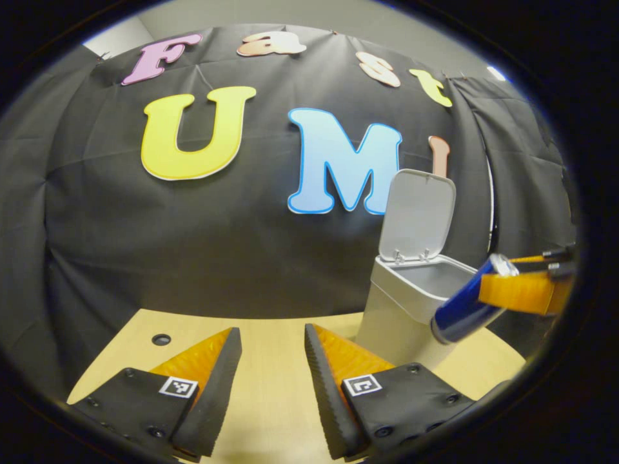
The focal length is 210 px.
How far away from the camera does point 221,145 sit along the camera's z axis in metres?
0.470

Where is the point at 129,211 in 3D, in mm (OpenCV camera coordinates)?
(-502, -75, 420)

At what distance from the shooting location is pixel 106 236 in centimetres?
40.2

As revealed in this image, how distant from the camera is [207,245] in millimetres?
502

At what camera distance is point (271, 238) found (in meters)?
0.545

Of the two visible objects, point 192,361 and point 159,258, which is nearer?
point 192,361

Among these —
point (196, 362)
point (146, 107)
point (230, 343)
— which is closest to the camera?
point (196, 362)

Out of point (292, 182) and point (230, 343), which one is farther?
point (292, 182)

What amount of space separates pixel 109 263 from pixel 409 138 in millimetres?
1135

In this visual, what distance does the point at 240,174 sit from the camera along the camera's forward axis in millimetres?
497

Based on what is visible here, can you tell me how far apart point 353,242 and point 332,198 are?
0.519 feet

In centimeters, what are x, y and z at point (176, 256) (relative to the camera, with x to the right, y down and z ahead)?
(-36.4, 7.5, 48.2)

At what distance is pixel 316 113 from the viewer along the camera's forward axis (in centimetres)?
52.0

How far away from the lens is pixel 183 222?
473 millimetres

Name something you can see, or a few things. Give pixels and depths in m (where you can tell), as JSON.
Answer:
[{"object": "wooden desktop", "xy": [271, 393], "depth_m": 0.301}, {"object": "blue can", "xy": [464, 303]}]

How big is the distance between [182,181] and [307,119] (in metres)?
0.403

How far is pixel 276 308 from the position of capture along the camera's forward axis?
584mm

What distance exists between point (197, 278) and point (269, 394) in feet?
1.326
